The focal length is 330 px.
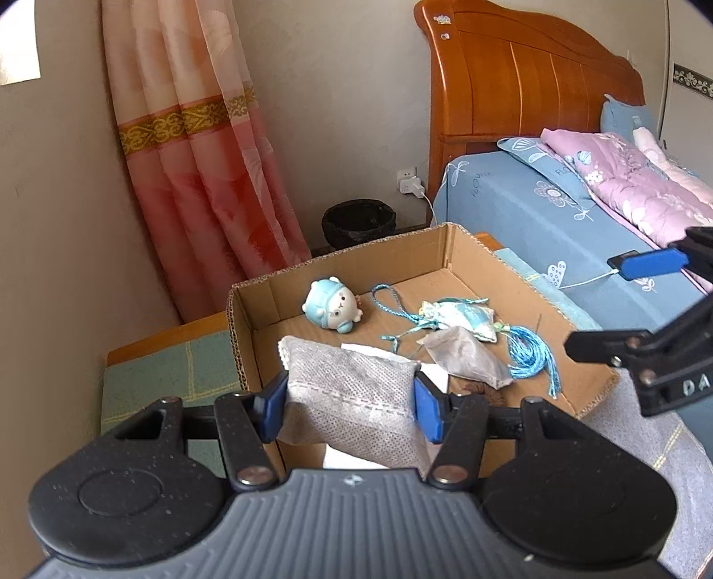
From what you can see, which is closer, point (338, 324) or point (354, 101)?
point (338, 324)

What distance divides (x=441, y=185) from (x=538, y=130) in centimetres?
51.2

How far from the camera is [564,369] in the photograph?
0.239m

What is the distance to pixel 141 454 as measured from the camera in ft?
0.190

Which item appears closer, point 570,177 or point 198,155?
point 198,155

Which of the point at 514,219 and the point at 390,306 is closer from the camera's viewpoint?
the point at 390,306

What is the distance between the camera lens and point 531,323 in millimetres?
270

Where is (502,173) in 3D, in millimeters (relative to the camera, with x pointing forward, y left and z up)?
(911, -471, 395)

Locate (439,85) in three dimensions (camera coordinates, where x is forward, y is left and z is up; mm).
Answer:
(889, -283, 696)

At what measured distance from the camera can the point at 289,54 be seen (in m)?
0.800

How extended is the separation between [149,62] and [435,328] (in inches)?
26.10

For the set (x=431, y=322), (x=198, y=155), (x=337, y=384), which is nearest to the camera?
(x=337, y=384)

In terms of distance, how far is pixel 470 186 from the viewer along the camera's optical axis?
0.945 metres

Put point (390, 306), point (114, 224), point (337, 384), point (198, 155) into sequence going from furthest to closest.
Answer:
point (198, 155) → point (114, 224) → point (390, 306) → point (337, 384)

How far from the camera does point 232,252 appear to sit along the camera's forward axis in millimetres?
714

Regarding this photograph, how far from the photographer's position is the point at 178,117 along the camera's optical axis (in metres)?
0.508

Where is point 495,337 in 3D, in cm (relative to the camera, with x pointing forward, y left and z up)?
(28.1, -13.0, -3.4)

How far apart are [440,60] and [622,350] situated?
3.531ft

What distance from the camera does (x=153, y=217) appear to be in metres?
0.583

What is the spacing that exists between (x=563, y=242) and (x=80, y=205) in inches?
36.89

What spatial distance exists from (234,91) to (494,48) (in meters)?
0.934

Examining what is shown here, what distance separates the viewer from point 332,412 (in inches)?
4.77

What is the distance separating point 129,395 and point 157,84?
0.546 meters
